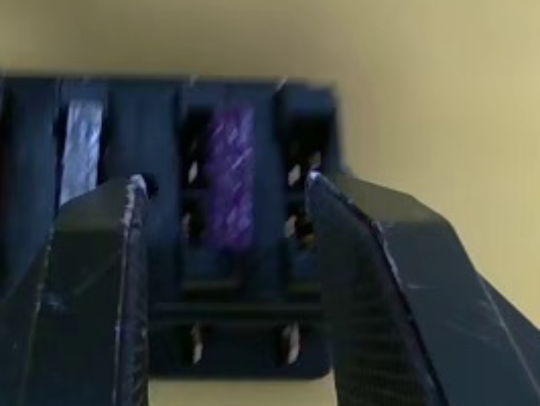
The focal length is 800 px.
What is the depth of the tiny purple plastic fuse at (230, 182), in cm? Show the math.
Actual size: about 2.1 cm
Endpoints: (230, 108), (230, 248)
Size in pixels = 248 - 108 = 140 px
Depth = focal length * actual size / size in pixels = 800 * 2.1 / 140 = 12.0 cm
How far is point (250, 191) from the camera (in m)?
0.12
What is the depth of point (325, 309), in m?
0.10
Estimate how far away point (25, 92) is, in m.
0.13
